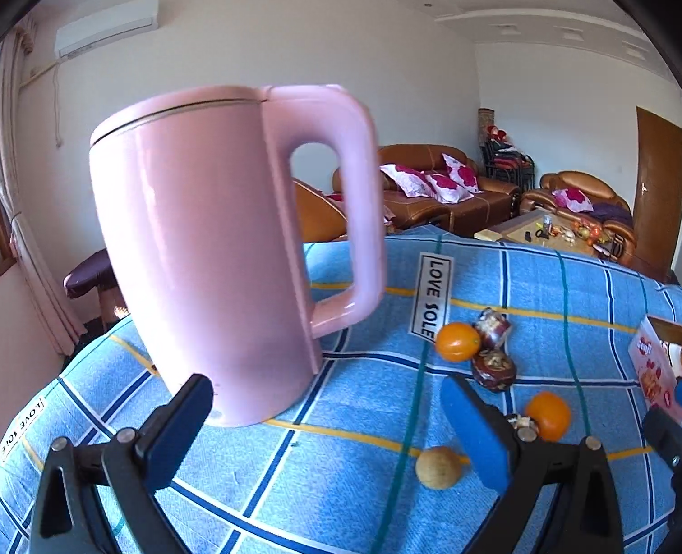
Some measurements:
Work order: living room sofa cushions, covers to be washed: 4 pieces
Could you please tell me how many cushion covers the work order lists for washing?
The work order lists 4 pieces for washing.
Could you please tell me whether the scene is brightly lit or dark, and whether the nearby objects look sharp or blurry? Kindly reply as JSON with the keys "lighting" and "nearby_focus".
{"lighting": "brightly lit", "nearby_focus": "sharp"}
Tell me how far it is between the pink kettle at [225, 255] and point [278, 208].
0.040 metres.
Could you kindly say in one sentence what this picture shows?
The picture shows a gripper's view of a pink jug-like container and some small items on a blue checked cloth, with a living room in the background.
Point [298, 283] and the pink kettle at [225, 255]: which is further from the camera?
Point [298, 283].
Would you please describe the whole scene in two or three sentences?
A large pink jug-like container with a handle stands on a blue checked cloth, with small orange fruits, a round tan item and some shiny wrapped items nearby. Dark gripper jaws with blue pads reach in from the bottom of the view. Behind the table is a living room with brown sofas, patterned cushions, a low table and a wooden door.
